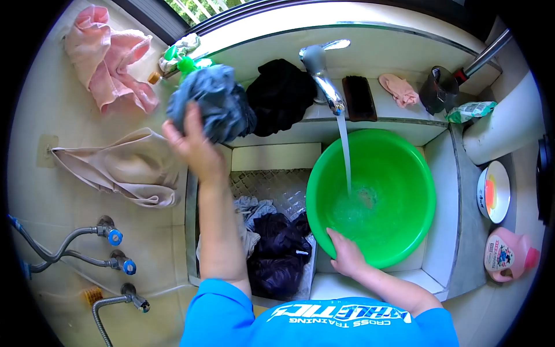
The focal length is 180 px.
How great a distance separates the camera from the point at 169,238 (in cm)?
41.5

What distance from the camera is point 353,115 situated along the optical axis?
0.36 metres

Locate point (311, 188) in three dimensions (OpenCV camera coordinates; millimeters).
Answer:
(81, 23, 449)

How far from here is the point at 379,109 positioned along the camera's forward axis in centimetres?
35.9

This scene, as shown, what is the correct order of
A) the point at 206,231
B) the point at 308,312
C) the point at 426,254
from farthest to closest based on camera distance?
the point at 426,254 → the point at 206,231 → the point at 308,312

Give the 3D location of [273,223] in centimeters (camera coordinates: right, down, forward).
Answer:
(-1.5, 11.3, 44.4)

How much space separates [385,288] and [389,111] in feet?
1.34

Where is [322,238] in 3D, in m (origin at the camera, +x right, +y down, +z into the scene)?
(0.109, 0.153, 0.433)

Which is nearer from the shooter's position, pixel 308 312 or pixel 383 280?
pixel 308 312

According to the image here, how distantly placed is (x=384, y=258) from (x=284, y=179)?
42.8 centimetres

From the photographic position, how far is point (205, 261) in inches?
10.14

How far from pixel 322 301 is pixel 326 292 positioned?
7.75 inches

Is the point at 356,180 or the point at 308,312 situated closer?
the point at 308,312

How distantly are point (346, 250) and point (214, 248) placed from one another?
30.5 centimetres

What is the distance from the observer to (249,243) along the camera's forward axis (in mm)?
380

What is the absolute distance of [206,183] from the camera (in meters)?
0.24

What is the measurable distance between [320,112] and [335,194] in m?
0.26

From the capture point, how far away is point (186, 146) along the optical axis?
21.6 centimetres

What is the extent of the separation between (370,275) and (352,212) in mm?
232

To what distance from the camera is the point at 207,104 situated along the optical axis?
8.04 inches

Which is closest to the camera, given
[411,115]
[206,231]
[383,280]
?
[206,231]

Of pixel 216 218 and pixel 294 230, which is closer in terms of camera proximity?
pixel 216 218

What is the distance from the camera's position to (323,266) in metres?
0.54
